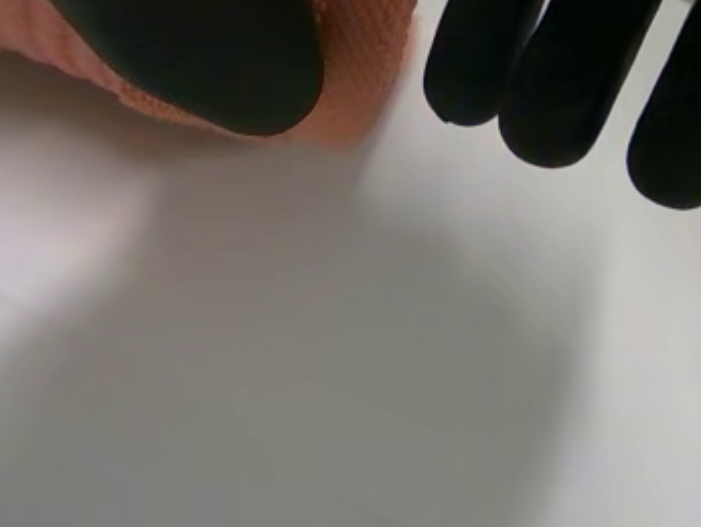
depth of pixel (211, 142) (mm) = 218
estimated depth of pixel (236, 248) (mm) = 203
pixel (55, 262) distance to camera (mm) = 177
